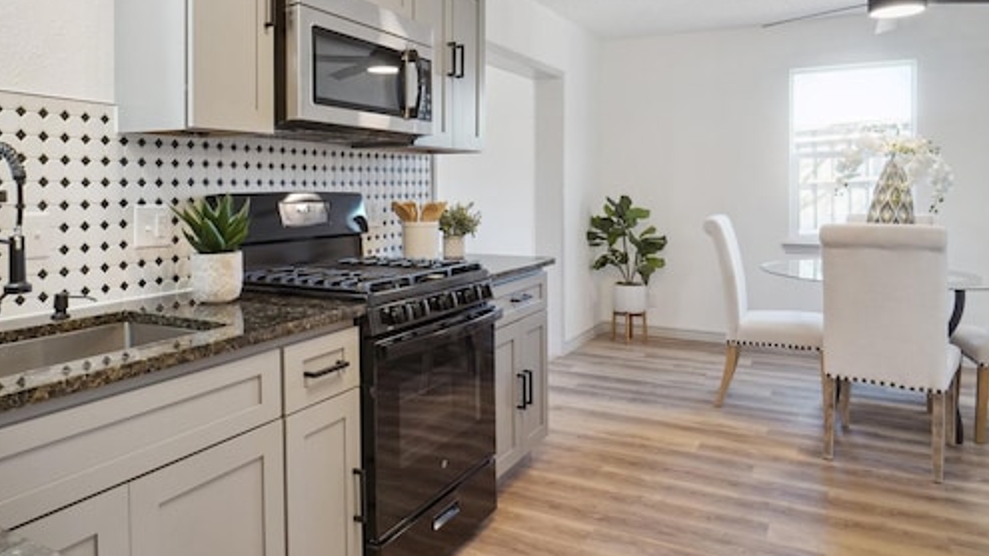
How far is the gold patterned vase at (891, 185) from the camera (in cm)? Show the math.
Endpoints: (891, 154), (891, 224)
True size ~ 34.8 cm
Apparent size = 224 - 154 = 70 px
Focal length ~ 700 px
Depth = focal length * true size / apparent size = 700 * 34.8 / 70 = 348.0 cm
